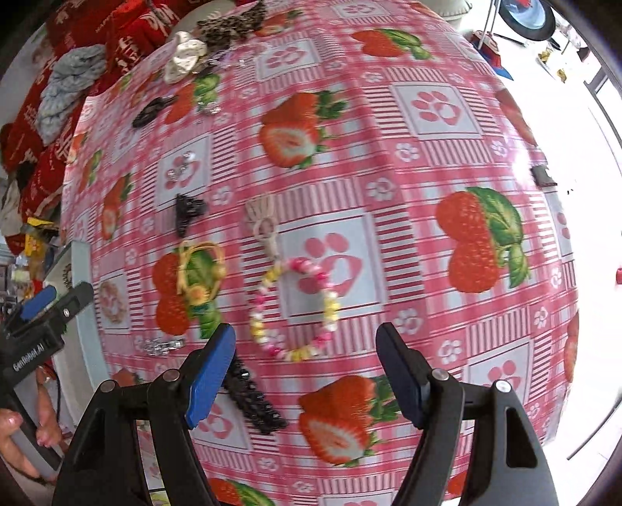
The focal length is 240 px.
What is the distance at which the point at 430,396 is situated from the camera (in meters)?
0.063

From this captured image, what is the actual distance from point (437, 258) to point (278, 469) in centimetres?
22.3

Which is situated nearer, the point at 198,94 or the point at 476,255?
the point at 476,255

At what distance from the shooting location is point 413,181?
15.6cm

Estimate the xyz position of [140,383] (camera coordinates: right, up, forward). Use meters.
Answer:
(-0.186, -0.133, 0.199)

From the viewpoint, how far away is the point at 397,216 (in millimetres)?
157

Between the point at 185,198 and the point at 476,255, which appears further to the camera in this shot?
the point at 185,198

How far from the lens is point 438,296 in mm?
146

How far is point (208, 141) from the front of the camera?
20.3cm

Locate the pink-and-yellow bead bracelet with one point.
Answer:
[296,310]

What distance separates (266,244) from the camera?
6.91 inches

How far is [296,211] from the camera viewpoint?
174 mm

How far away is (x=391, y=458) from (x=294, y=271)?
0.575 ft

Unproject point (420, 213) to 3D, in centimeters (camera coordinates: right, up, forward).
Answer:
(8.2, 3.7, 15.3)

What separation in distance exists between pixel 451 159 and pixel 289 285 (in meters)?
0.162

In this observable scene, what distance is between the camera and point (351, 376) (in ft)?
0.504

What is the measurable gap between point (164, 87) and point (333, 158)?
0.319 metres

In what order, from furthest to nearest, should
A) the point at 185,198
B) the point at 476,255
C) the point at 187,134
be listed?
1. the point at 187,134
2. the point at 185,198
3. the point at 476,255
